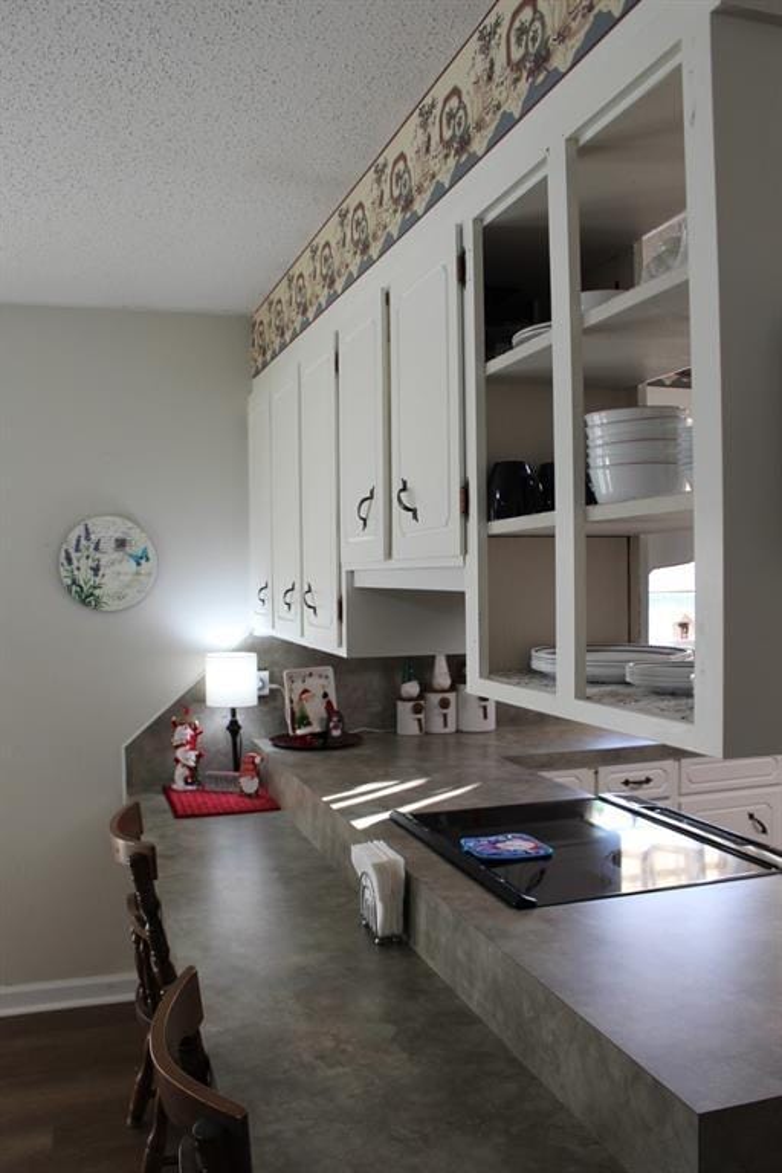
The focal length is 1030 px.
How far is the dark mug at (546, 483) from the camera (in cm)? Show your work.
Opposite edges: (545, 462), (546, 511)
Actual span ~ 9.1 cm
Span in the image = sqrt((546 - 545)**2 + (511 - 462)**2) = 49 px
Depth = focal length * actual span / span in the image = 1030 * 9.1 / 49 = 191.3 cm
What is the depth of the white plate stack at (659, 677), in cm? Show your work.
Opposite edges: (625, 675), (694, 675)
Actual span ~ 10.5 cm
Span in the image = 694 - 625 = 69 px
Depth = focal length * actual span / span in the image = 1030 * 10.5 / 69 = 156.7 cm
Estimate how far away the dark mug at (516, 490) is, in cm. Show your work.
Opposite edges: (513, 460), (513, 518)
Actual span ~ 10.7 cm
Span in the image = 518 - 460 = 58 px
Depth = focal length * actual span / span in the image = 1030 * 10.7 / 58 = 190.0 cm
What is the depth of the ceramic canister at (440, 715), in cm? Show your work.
Opposite edges: (440, 692), (440, 734)
Actual span ~ 15.2 cm
Span in the image = 734 - 692 = 42 px
Depth = focal length * actual span / span in the image = 1030 * 15.2 / 42 = 372.8 cm
